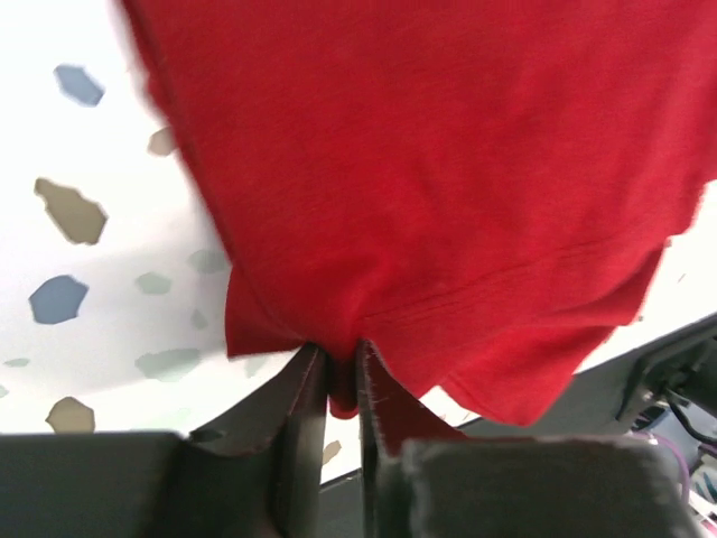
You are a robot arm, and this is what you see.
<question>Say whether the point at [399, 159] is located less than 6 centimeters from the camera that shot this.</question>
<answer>No.</answer>
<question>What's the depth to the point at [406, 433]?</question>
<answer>7 centimeters.</answer>
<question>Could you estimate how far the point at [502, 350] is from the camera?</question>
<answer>21 centimeters.</answer>
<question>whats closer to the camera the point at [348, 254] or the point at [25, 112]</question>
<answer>The point at [25, 112].</answer>
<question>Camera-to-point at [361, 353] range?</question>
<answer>12 centimeters.</answer>
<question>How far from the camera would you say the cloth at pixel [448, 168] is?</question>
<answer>15 centimeters.</answer>
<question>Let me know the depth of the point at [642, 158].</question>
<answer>18 centimeters.</answer>
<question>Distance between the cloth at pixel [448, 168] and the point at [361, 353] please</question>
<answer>7 centimeters.</answer>
